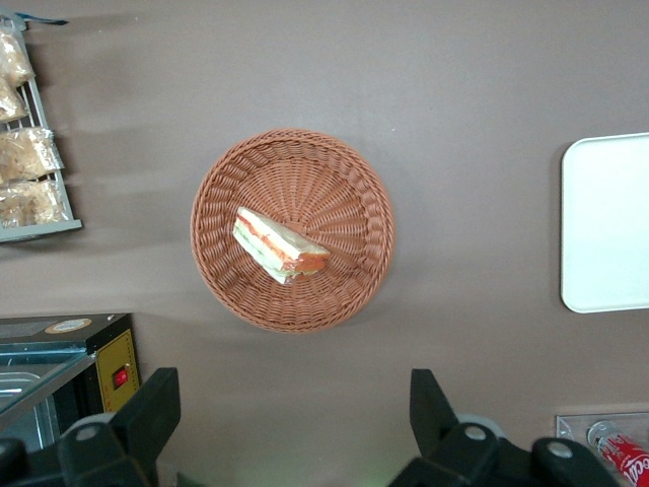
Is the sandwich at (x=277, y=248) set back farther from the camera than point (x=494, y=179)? Nope.
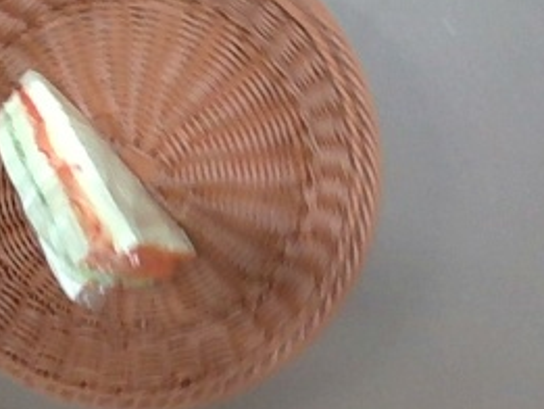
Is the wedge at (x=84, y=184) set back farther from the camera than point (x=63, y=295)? Nope.
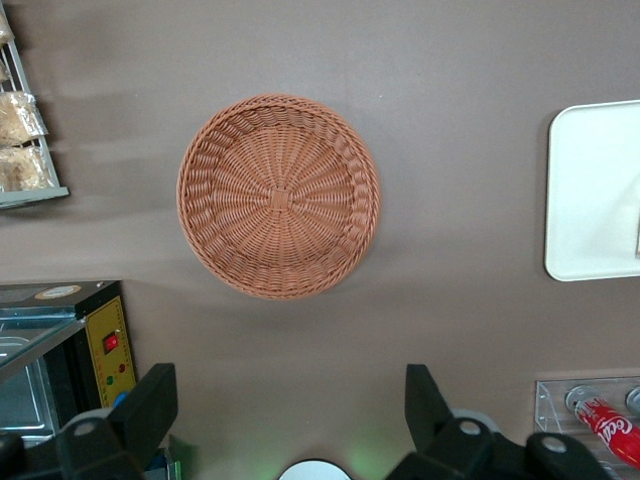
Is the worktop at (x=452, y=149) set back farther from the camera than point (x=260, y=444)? Nope.
